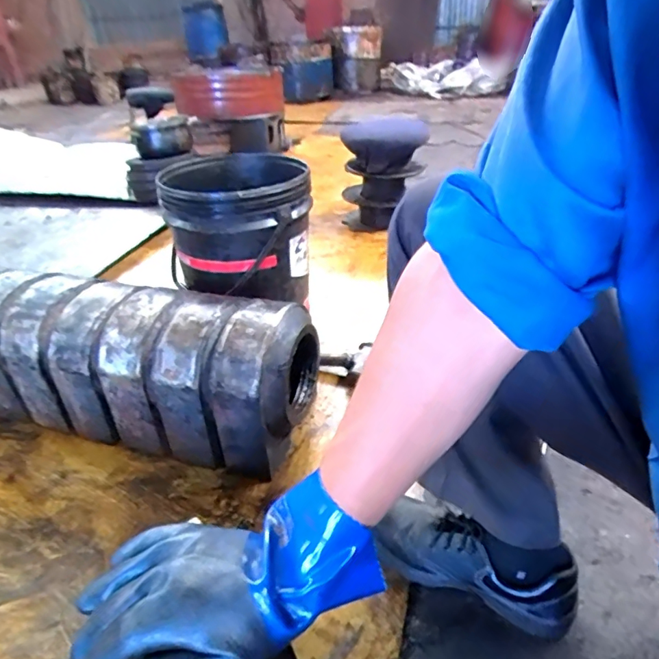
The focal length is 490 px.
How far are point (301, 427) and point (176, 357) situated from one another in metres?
0.276

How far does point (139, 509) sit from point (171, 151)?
178.7 centimetres

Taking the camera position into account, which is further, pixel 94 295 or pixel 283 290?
pixel 283 290

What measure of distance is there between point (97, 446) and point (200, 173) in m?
0.644

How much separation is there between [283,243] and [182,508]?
0.503 m

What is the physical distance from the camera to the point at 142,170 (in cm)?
215.2

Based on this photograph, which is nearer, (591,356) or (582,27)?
(582,27)

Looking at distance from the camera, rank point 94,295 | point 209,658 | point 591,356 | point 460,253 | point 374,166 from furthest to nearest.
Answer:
point 374,166 → point 94,295 → point 591,356 → point 209,658 → point 460,253

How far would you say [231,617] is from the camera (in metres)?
0.339

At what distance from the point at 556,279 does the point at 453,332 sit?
0.067m

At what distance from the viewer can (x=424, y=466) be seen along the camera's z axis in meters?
0.351

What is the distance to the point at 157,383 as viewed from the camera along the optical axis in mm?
742

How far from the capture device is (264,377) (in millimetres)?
700

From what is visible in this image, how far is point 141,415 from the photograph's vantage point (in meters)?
0.810

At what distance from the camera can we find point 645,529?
0.699m

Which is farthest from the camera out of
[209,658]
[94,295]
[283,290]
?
[283,290]

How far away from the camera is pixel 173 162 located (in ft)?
6.915

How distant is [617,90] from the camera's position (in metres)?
0.234

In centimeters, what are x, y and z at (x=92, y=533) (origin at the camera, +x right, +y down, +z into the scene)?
(-35.1, 30.2, 72.7)

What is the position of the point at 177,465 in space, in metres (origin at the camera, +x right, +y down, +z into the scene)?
(-0.257, 0.230, 0.828)

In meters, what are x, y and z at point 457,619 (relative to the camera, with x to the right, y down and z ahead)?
(0.158, 0.356, 0.602)

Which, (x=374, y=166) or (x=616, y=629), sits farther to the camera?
(x=374, y=166)

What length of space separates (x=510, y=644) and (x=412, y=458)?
39.7 centimetres
